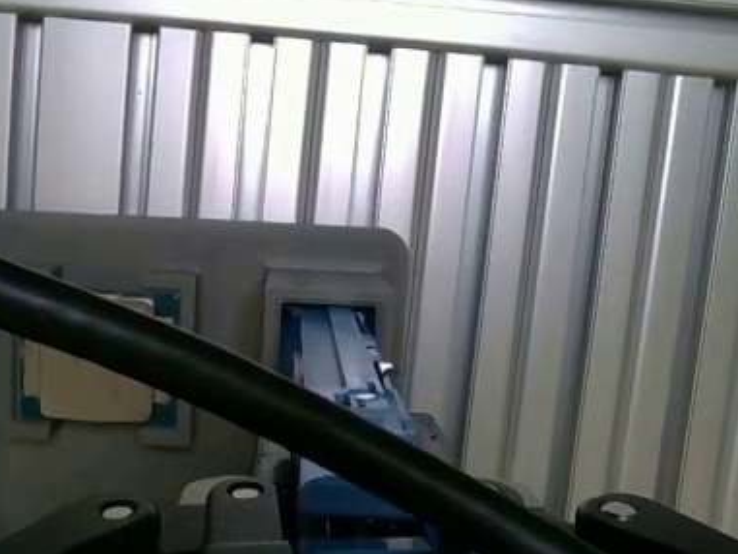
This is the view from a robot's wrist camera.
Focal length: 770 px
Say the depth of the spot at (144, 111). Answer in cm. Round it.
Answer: 25 cm.
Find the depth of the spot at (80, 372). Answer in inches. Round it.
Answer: 9 in.
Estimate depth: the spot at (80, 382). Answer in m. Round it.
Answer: 0.24 m.
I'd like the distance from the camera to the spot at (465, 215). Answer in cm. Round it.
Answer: 27 cm.
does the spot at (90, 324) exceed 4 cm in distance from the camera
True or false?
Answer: True.
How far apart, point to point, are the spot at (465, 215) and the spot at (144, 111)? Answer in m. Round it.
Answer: 0.12 m.
